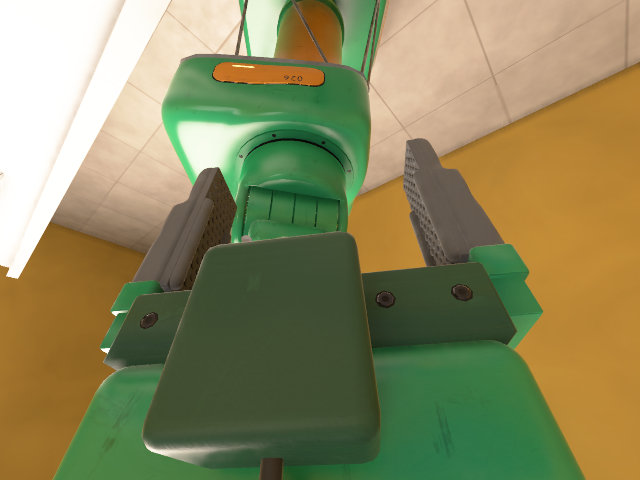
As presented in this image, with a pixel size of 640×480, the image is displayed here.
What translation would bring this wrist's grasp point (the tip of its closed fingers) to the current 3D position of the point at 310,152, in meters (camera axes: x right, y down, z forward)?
(-0.010, -0.085, 0.237)

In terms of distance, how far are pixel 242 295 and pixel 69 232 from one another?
3139 mm

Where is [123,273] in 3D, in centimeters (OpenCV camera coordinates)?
(-178.1, 30.4, 260.5)

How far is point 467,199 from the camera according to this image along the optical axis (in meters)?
0.104

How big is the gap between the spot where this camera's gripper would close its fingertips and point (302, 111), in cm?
25.9

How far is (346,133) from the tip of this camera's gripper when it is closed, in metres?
0.268

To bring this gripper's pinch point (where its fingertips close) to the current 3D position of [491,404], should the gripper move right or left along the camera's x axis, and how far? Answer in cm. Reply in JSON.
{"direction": "right", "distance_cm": 3.3}

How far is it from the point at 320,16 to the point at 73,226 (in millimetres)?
2693

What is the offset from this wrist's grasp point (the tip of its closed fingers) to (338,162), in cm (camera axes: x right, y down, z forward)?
(3.1, -8.1, 27.1)

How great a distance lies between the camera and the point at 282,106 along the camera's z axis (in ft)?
1.231

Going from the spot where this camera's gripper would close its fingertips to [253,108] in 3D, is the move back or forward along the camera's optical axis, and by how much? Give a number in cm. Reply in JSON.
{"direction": "forward", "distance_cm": 22.4}

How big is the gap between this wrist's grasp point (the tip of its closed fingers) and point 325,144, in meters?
0.271

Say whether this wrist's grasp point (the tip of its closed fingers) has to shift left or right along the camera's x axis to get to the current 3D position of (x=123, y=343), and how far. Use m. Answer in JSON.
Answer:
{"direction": "left", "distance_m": 0.046}

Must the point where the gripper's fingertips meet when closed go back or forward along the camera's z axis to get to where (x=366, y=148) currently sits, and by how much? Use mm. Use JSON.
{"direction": "forward", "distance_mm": 272}

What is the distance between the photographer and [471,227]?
93mm

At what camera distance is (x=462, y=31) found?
3.427 ft

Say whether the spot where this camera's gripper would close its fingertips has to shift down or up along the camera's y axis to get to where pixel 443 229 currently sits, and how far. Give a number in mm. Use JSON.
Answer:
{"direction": "down", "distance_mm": 31}

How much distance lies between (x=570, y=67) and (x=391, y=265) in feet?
3.581

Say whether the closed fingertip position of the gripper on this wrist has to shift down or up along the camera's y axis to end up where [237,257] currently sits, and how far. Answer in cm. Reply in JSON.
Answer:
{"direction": "down", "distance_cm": 3.7}

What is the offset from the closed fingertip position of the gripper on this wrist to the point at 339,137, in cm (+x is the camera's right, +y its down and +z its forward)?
(3.0, -10.8, 24.4)
